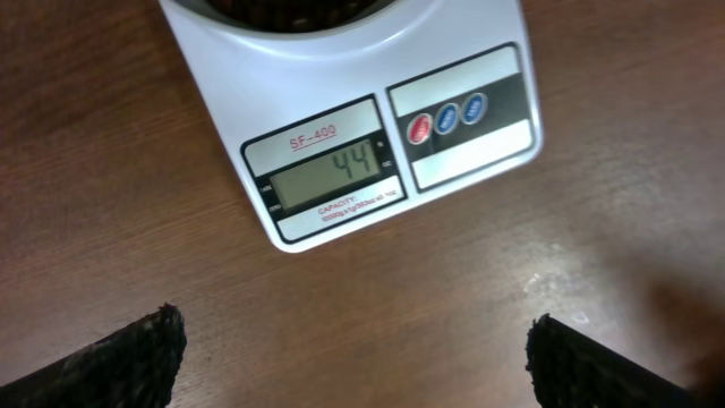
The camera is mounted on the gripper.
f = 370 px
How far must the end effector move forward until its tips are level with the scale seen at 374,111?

~107 millimeters.

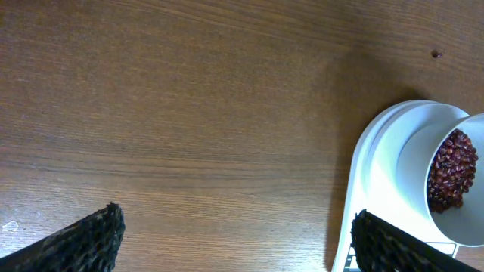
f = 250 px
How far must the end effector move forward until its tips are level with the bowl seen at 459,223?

~110 millimeters.

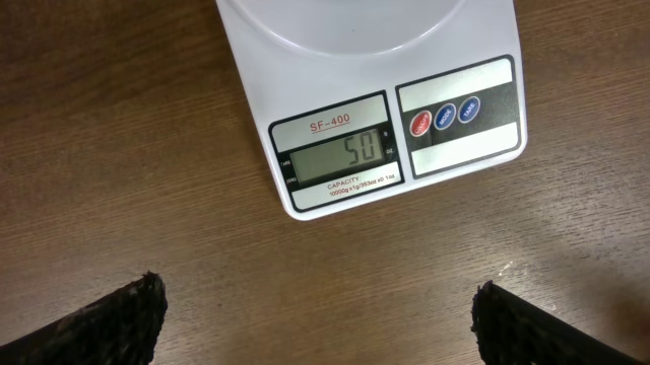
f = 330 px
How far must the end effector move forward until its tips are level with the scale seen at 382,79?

~117 millimeters.

